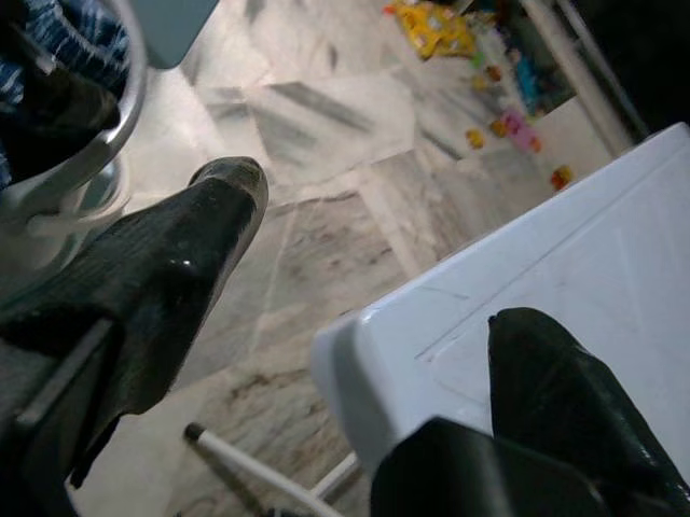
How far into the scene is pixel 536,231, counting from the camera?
The camera is 0.257 m from pixel 536,231.

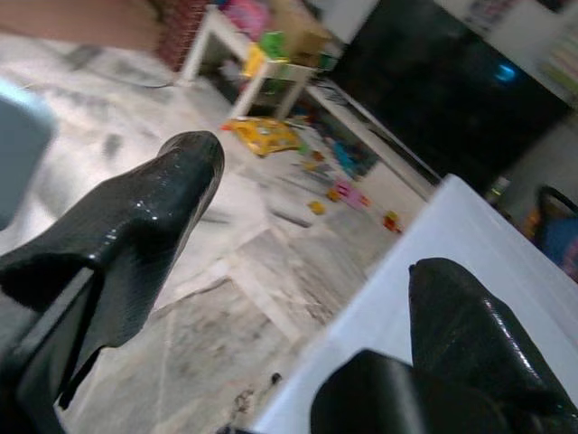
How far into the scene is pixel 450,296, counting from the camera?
The camera is 0.083 m from pixel 450,296.

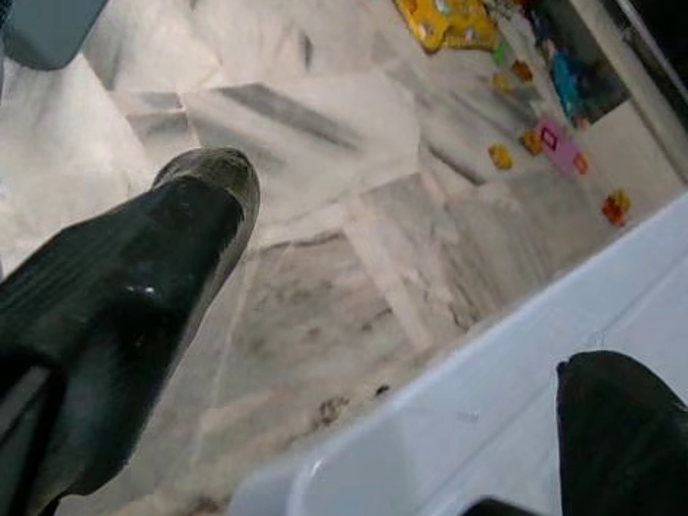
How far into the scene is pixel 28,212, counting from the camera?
The camera is 0.856 m from pixel 28,212.

